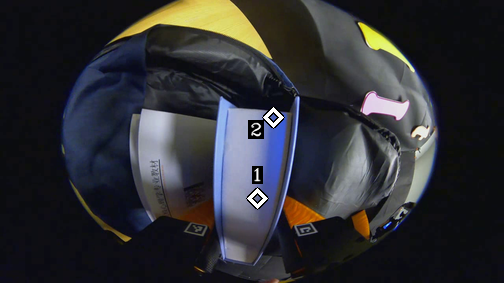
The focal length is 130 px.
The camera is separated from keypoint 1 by 67 millimeters.
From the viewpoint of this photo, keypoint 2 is 62 millimeters away.
